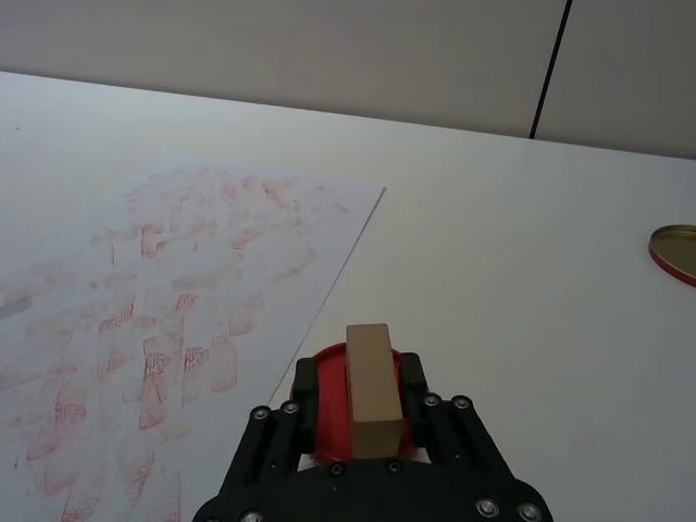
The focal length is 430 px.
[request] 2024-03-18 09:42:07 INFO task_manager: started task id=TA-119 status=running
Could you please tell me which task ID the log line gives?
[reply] TA-119
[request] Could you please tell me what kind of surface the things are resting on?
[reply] A plain white tabletop
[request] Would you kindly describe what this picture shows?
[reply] A black gripper is around a light brown block with something red beneath it, beside white paper covered in faint reddish marks, with a round, red-rimmed lid off to the right.
[request] What distance is the spot near x=370, y=385 from the camera at? Use a full sentence.
[reply] The depth of the spot near x=370, y=385 is 15.1 cm.
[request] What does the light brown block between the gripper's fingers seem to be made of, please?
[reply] Wood
[request] Where along the depth axis is the point at x=546, y=200, counting from the camera? Use a full sentence.
[reply] The range from the camera to the point at x=546, y=200 is 32.4 cm.
